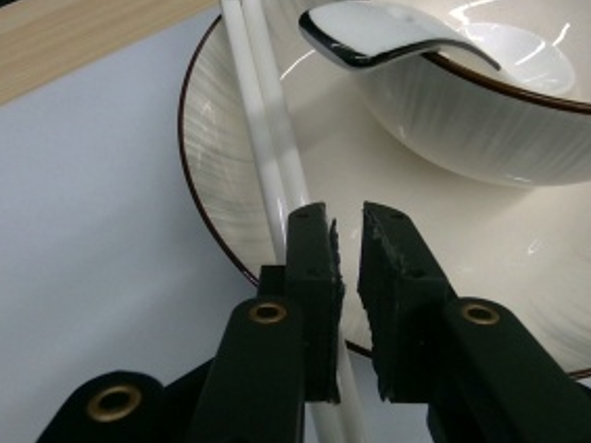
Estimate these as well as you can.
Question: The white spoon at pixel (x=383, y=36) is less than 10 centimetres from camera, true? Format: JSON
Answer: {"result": true}

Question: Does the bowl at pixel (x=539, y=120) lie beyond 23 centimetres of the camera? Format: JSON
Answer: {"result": false}

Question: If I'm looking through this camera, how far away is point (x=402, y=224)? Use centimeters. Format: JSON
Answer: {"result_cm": 9.2}

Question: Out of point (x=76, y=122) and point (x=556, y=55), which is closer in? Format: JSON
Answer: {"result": "point (x=556, y=55)"}

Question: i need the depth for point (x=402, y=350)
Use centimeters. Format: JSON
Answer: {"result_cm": 7.6}

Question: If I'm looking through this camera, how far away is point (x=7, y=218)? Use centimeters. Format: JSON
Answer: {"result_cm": 16.6}

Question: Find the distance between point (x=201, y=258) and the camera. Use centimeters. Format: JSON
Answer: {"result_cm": 15.8}

